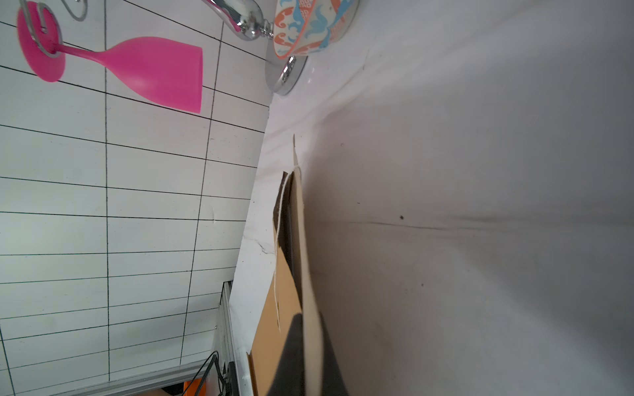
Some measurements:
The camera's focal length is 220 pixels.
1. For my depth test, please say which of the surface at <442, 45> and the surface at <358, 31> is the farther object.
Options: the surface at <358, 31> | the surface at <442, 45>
the surface at <358, 31>
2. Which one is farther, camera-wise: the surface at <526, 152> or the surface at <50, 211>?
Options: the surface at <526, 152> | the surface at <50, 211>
the surface at <50, 211>
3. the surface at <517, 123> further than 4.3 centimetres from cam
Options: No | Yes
Yes
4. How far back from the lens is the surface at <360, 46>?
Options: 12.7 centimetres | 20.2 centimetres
20.2 centimetres
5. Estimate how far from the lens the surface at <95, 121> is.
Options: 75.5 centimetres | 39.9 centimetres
39.9 centimetres
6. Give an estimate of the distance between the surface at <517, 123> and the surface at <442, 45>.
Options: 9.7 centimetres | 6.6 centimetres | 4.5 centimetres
6.6 centimetres
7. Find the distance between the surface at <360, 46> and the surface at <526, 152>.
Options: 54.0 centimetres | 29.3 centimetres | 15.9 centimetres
15.9 centimetres
